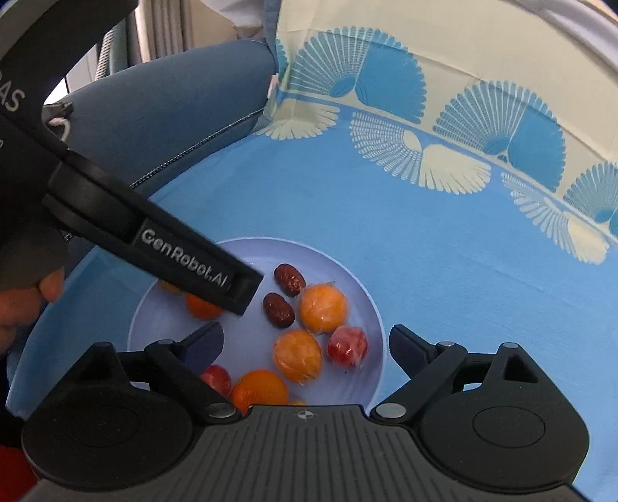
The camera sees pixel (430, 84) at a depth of 401 mm.
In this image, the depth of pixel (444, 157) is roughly 437 mm.
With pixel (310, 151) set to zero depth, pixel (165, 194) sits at -118 mm.
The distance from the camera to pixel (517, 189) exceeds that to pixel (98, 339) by 200 mm.
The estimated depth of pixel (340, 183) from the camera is 378 mm.
